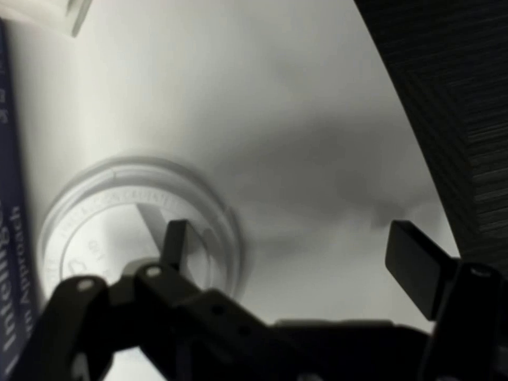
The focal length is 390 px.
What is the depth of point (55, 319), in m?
0.095
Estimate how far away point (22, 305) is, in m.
0.159
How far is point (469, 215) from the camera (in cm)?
96.8
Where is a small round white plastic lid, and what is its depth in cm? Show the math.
Location: (115, 209)
Endpoints: (41, 230), (235, 224)
Size in the image = sqrt((235 - 41)**2 + (230 - 224)**2) = 194 px
Actual size ~ 8.5 cm
Depth = focal length * actual size / size in the image = 390 * 8.5 / 194 = 17.1 cm
